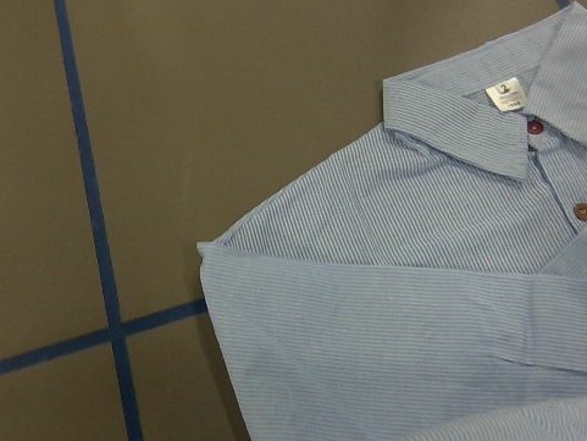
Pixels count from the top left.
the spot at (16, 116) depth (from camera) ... 46 cm
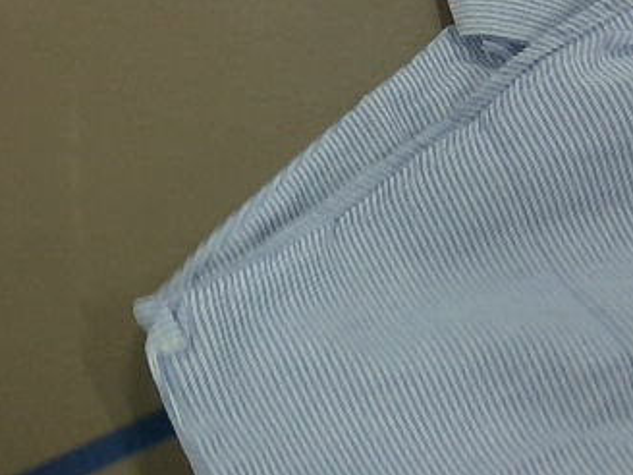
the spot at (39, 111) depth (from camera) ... 33 cm
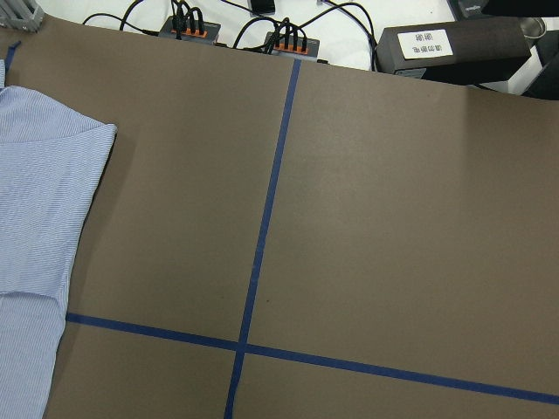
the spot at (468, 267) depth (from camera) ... 51 cm
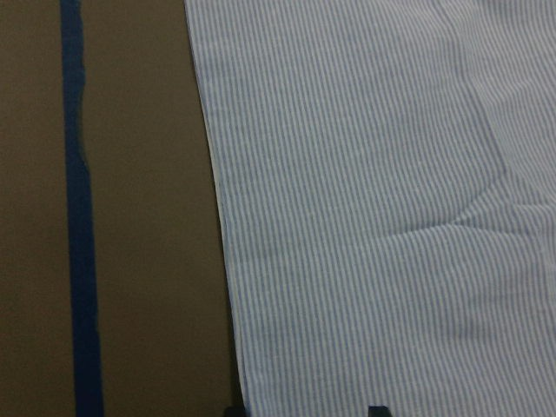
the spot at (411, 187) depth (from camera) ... 18 cm
